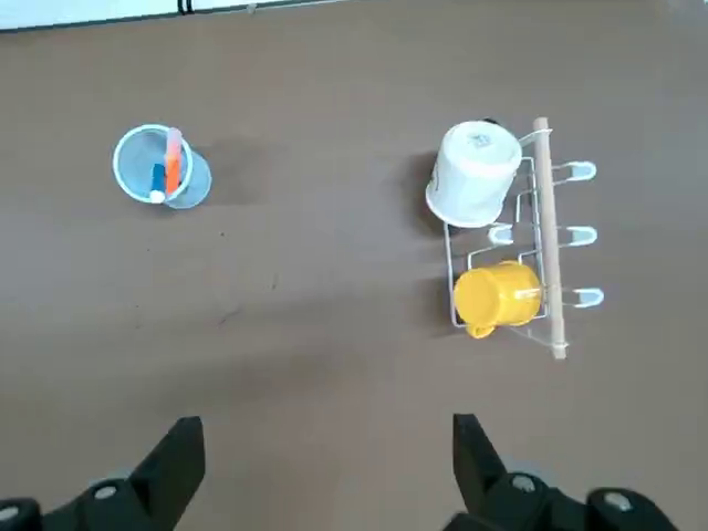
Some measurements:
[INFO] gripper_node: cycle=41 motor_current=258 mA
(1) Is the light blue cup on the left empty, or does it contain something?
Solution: The light blue cup contains orange and blue marker-like items.
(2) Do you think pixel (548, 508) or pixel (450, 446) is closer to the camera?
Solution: Pixel (548, 508)
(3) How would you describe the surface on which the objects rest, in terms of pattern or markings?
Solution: Plain brown with a few faint marks
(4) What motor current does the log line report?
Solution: The log line reports a motor current of 258 mA.
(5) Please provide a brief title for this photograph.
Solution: Cups and a Rack on a Brown Surface
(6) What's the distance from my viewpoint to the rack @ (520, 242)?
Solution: 612 mm
